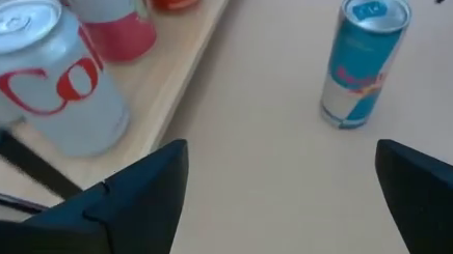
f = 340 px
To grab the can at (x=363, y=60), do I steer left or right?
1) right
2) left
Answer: 1)
